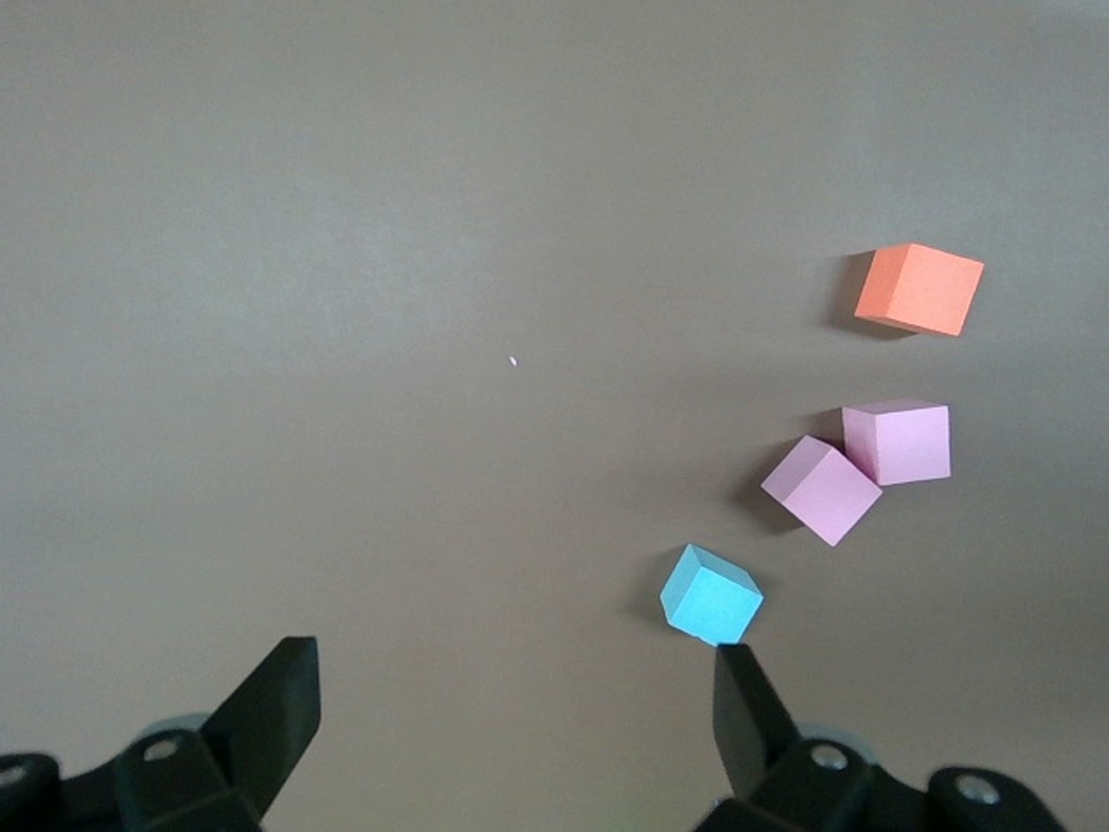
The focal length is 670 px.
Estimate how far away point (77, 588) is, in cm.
62.7
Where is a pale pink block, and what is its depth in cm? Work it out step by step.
Pixel: (818, 484)
Edge pixels: (786, 457), (859, 519)
Span in pixels = √((859 - 786)² + (519 - 457)²) = 96 px
Actual span ≈ 7.8 cm
Distance = focal length × actual span / span in pixels = 670 × 7.8 / 96 = 54.4 cm
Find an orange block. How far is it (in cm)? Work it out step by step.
Pixel: (922, 286)
Edge pixels: (908, 328), (931, 248)
Span in pixels = √((931 - 908)² + (328 - 248)²) = 83 px
Actual span ≈ 6.4 cm
Distance = focal length × actual span / span in pixels = 670 × 6.4 / 83 = 51.7 cm
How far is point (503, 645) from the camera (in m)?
0.64
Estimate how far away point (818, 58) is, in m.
0.56
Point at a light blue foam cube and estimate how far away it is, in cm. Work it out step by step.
Pixel: (711, 597)
Edge pixels: (669, 577), (751, 621)
Span in pixels = √((751 - 669)² + (621 - 577)²) = 93 px
Actual span ≈ 8.0 cm
Distance = focal length × actual span / span in pixels = 670 × 8.0 / 93 = 57.6 cm
